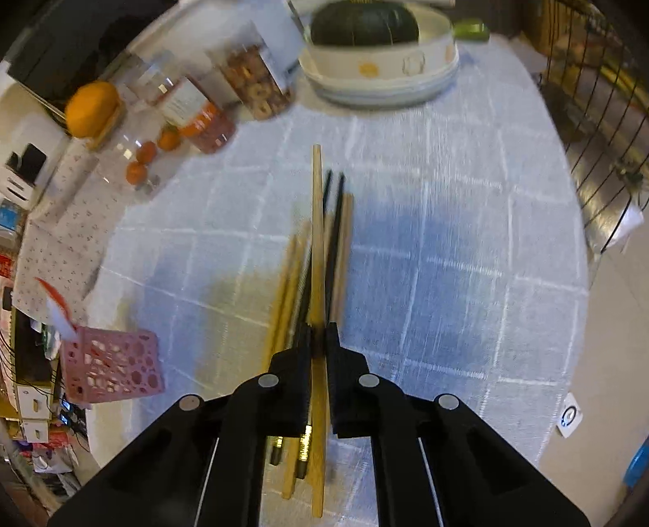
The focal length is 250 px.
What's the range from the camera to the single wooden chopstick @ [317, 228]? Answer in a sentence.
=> The distance between the camera and the single wooden chopstick @ [317, 228] comes out to 14.1 centimeters.
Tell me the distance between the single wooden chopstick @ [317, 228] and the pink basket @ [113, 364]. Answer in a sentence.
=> Between the single wooden chopstick @ [317, 228] and the pink basket @ [113, 364], the distance is 21.8 centimeters.
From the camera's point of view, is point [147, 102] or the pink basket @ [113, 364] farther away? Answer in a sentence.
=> Ranking the pink basket @ [113, 364] and point [147, 102] by depth, the farther comes out as point [147, 102].
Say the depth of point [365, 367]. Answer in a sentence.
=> Point [365, 367] lies at roughly 8.8 centimeters from the camera.
